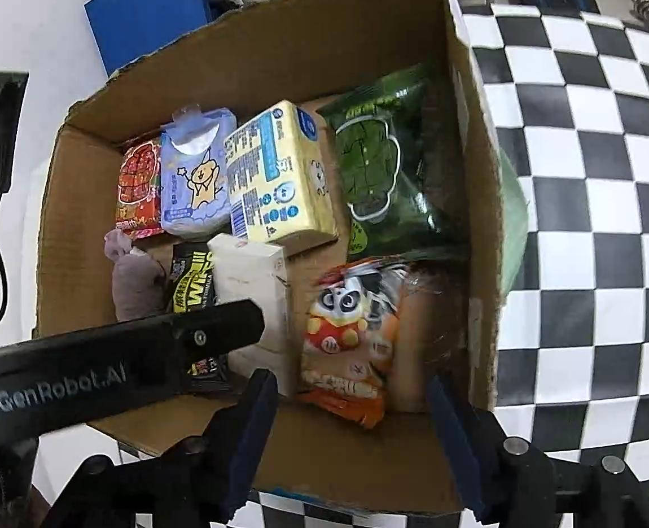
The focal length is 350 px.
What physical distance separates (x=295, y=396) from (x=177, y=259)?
0.155m

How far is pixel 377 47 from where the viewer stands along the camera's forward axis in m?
0.191

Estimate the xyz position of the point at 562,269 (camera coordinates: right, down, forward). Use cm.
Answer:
(15.3, 0.1, 18.7)

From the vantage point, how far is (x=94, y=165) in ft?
0.914

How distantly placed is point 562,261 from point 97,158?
0.406 m

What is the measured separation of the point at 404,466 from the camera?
13.5 cm

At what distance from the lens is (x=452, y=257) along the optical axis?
17.9cm

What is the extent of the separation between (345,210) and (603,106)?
0.712ft

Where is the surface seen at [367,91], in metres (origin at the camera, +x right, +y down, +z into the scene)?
(0.024, -0.106, 0.193)

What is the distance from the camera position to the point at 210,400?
0.777 feet

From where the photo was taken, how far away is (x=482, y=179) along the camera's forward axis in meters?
0.130

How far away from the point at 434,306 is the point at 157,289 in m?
0.224

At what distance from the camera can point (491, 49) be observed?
212mm

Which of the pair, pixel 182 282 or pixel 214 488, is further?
pixel 182 282

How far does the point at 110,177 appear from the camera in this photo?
0.979ft

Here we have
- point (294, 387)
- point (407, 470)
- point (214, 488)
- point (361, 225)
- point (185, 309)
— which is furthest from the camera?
point (185, 309)

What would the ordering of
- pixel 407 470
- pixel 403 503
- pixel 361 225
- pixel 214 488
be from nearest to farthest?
pixel 214 488, pixel 403 503, pixel 407 470, pixel 361 225

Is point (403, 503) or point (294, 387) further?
point (294, 387)

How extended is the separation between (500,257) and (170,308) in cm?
24.7

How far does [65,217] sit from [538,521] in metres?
0.363

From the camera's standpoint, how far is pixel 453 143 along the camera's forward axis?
0.626 feet

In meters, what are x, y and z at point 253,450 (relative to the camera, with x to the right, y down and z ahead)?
(-0.021, 0.052, 0.087)
